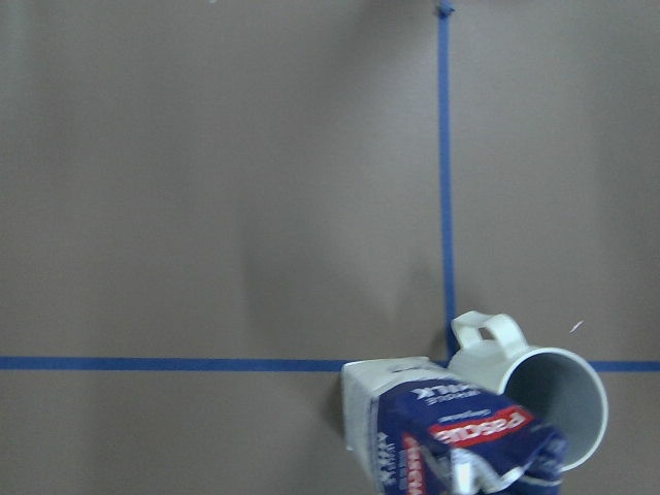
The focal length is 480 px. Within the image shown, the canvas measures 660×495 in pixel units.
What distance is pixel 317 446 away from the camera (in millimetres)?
408

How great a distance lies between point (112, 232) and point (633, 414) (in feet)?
1.613

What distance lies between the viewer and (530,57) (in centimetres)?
46.2

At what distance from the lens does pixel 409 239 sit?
0.433 m

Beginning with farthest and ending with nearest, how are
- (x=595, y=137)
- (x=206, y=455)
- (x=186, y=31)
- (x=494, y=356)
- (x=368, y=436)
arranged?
(x=595, y=137)
(x=186, y=31)
(x=206, y=455)
(x=494, y=356)
(x=368, y=436)

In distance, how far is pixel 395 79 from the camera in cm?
44.6

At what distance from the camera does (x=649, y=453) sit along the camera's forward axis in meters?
0.435

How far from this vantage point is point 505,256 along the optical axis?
440mm

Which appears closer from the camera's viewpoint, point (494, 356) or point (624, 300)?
point (494, 356)

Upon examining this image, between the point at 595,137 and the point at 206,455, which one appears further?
the point at 595,137

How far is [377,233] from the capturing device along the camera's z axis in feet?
1.412

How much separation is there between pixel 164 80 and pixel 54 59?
3.71 inches

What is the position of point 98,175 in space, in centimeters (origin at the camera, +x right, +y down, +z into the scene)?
(-19.6, -6.3, 40.6)

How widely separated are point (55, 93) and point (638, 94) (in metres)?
0.544

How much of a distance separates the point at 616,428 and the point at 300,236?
0.336 m

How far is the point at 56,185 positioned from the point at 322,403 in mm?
291

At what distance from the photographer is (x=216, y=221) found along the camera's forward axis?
0.416 meters

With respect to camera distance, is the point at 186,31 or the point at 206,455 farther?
the point at 186,31

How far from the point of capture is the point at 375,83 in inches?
17.45

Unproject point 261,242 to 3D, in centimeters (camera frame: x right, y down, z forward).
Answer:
(-6.0, -0.6, 41.9)

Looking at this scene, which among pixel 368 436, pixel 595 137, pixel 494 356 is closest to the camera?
pixel 368 436

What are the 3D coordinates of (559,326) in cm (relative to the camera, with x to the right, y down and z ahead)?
(21.0, 7.0, 43.7)

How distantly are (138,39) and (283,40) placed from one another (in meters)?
0.127
